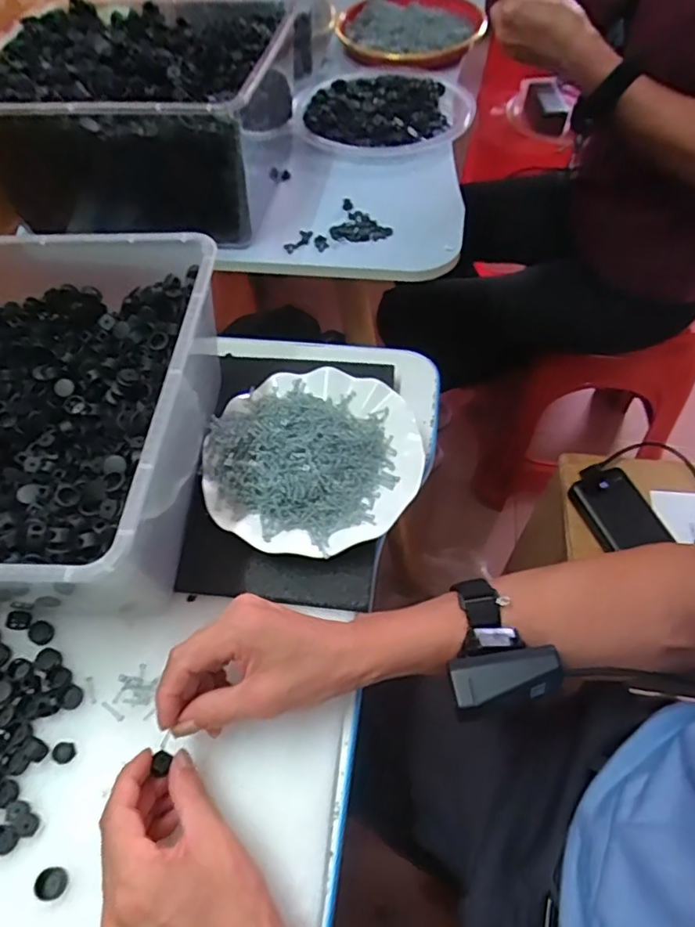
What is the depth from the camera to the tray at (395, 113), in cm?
76.5
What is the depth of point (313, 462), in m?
0.479
